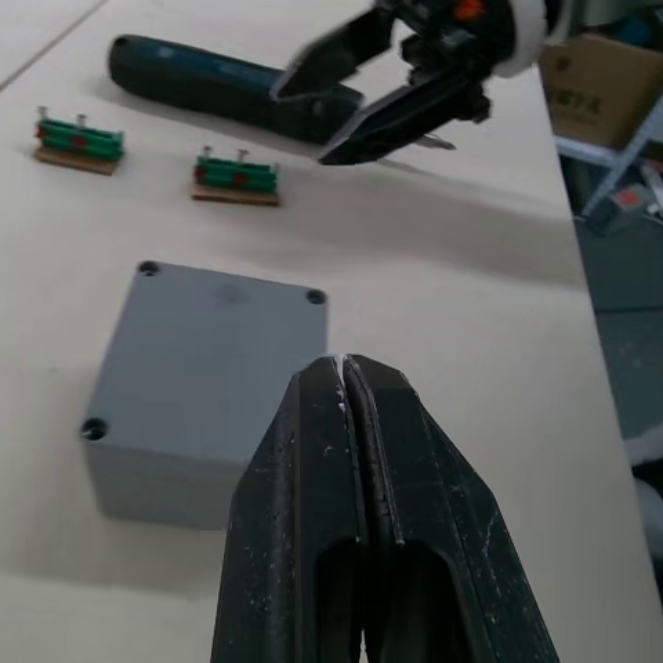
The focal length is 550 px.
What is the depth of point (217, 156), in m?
0.339
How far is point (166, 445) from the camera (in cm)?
15.5
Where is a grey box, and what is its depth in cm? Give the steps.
Location: (207, 351)
Edges: (156, 521), (241, 276)
Size in the image = √((241 - 156)² + (521 - 276)²) = 259 px
Real size ≈ 9.1 cm
Distance from the camera = focal length · real size / size in the image = 550 · 9.1 / 259 = 19.3 cm
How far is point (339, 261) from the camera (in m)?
0.297
